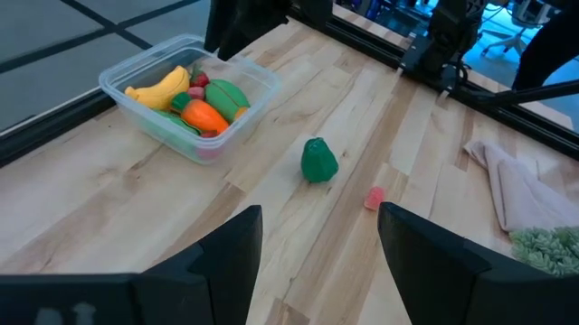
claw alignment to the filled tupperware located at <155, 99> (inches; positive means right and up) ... (-7.5, 0.3)
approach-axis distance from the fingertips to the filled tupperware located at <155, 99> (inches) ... 11.4
